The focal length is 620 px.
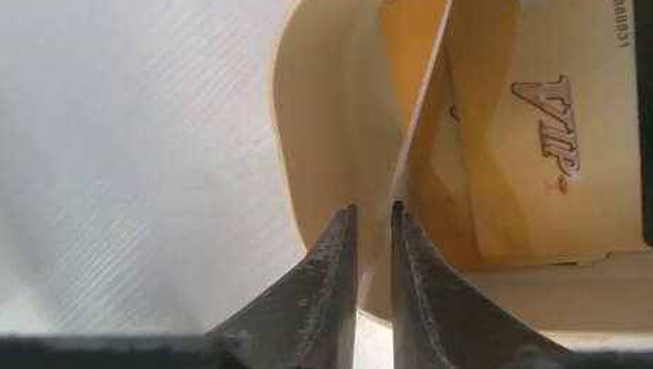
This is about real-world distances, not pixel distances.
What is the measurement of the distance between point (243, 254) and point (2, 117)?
0.148 m

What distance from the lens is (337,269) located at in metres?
0.103

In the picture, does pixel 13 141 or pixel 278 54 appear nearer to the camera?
pixel 278 54

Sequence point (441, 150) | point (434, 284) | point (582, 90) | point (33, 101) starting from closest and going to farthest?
point (434, 284), point (582, 90), point (441, 150), point (33, 101)

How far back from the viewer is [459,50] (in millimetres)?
174

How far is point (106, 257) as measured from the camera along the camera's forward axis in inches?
11.50

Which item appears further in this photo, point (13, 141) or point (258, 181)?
point (13, 141)

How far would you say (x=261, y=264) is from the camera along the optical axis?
246 mm

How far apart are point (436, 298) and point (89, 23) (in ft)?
0.739

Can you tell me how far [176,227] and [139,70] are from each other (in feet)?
0.218

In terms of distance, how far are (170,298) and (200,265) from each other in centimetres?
2.6

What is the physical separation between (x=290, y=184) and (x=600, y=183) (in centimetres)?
8.6

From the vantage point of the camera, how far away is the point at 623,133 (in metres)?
0.156

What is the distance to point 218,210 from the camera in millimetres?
251

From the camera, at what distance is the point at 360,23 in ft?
0.601

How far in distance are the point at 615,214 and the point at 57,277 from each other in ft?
0.854

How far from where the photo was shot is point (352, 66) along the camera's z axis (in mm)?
188

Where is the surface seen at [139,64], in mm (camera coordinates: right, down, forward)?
(-76, -49, 255)

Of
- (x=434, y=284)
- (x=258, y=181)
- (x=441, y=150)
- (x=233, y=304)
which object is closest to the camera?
(x=434, y=284)

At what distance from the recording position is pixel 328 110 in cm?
18.4

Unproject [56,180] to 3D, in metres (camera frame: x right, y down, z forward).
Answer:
(-0.125, -0.002, 0.297)

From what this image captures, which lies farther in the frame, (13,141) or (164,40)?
(13,141)

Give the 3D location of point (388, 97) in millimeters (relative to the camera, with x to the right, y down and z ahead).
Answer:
(20, -27, 192)
